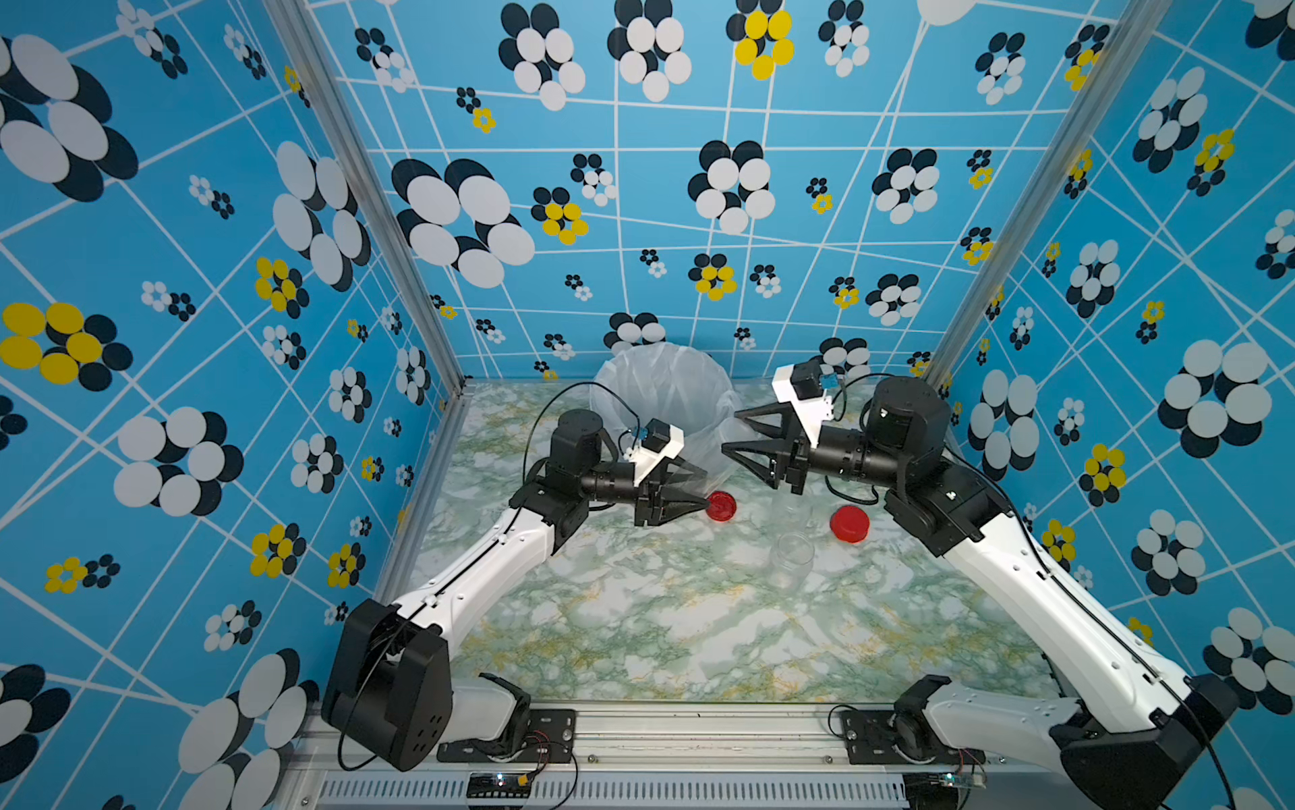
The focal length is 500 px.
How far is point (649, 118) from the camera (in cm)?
82.4
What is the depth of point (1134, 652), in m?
0.404
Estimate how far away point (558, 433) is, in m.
0.603
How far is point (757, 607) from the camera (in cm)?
88.1
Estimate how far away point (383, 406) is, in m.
0.960
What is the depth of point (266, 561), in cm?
69.0
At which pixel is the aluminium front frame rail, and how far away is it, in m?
(623, 758), 0.741 m
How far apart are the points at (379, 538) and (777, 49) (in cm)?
109.2
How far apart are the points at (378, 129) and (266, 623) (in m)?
0.784
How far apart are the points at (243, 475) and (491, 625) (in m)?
0.435
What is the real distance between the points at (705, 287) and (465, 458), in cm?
64.2
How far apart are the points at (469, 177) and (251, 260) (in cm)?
38.3
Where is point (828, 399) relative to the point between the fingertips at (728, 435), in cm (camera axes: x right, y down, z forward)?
9.7, -3.9, -8.2
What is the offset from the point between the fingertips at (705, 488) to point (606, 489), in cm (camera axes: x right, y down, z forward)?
-13.5, -0.4, -4.2
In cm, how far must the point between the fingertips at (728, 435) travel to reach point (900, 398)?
20.1
